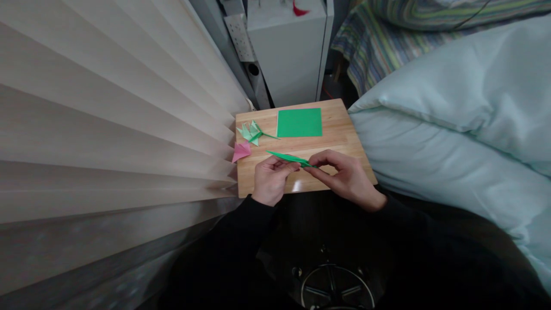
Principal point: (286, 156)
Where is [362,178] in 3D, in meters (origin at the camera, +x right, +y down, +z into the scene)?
(0.115, 0.045, 0.206)

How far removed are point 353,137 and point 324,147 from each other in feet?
0.336

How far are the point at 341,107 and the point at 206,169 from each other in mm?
491

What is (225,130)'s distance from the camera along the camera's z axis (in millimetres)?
451

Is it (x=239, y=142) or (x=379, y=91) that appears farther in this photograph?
(x=239, y=142)

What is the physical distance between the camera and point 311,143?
17.41 inches

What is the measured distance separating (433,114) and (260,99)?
0.771 m

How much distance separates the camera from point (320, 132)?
45.4cm

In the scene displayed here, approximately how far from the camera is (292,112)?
0.488 m

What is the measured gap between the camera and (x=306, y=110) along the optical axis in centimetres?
48.4

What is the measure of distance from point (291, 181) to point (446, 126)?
0.402 meters

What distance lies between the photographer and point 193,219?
0.992 feet

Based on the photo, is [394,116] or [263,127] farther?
[263,127]

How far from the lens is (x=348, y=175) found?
8.03 inches

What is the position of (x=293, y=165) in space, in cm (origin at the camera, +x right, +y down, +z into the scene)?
(1.4, 2.1, 23.8)

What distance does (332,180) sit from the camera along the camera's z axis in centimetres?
21.4

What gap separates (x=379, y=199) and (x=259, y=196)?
188mm

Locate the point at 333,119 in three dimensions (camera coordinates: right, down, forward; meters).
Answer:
(0.161, -0.168, 0.460)

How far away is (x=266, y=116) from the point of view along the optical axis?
0.499 m

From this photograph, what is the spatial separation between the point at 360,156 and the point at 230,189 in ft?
1.539
